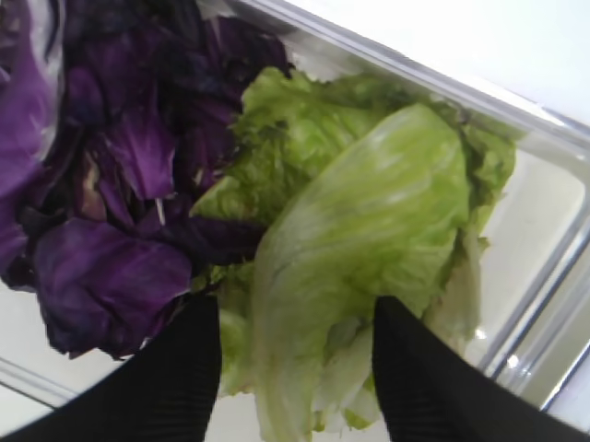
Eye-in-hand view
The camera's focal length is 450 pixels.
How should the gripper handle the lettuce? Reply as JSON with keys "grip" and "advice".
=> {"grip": "light", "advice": "Close slowly around the leaf and lift gently so it doesn't tear or bruise."}
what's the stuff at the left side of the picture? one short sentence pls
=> It's a pile of purple cabbage pieces.
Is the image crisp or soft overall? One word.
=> Soft
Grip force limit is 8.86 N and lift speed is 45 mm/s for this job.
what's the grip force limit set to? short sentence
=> The grip force limit is 8.86 N.
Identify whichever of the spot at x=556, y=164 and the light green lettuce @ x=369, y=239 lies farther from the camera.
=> The spot at x=556, y=164, by depth.
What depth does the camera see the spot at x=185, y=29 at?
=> The depth is 139 mm.
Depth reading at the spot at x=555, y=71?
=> The depth is 150 mm.
